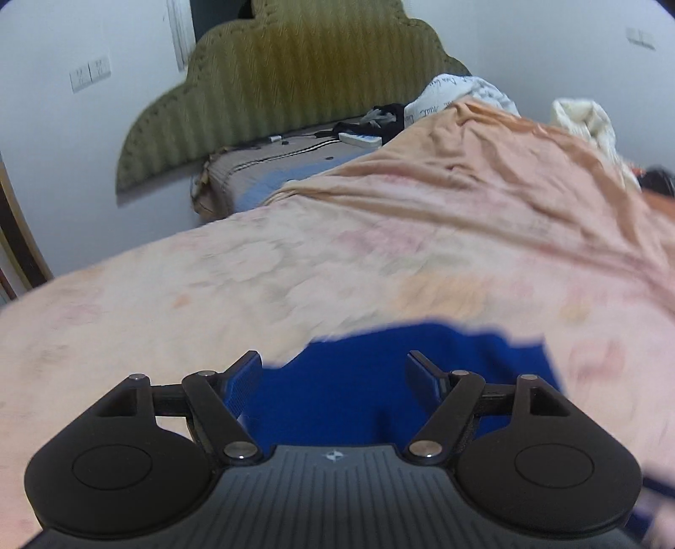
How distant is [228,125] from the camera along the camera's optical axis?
1.106 metres

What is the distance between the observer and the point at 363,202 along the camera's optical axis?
0.473 metres

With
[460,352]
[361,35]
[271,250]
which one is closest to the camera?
[460,352]

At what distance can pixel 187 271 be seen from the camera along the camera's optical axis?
409mm

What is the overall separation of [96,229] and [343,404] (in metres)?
1.307

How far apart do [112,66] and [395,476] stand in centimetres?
140.2

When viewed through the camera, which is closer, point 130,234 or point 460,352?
point 460,352

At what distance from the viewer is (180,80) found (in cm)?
94.6

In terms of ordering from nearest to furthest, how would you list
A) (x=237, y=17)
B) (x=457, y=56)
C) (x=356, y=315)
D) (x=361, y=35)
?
(x=356, y=315) < (x=237, y=17) < (x=361, y=35) < (x=457, y=56)

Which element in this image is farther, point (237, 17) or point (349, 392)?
point (237, 17)

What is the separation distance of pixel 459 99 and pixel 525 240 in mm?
410

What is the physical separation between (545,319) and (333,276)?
0.234 meters

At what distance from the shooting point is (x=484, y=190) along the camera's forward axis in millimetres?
442

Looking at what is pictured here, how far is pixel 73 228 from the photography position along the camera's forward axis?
3.153 feet

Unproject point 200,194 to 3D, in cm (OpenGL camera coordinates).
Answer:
(-50.1, 32.0, -108.3)

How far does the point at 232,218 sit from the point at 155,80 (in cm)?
90.1

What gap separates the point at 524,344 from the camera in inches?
8.91

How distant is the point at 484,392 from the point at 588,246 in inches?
14.35

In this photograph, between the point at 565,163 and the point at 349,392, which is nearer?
the point at 349,392

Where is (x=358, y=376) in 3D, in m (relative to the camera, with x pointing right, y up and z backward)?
(0.019, -0.077, -0.244)

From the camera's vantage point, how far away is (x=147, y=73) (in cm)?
86.1

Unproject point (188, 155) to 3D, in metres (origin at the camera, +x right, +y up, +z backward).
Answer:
(-0.572, 0.490, -1.083)

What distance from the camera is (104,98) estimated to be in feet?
2.661
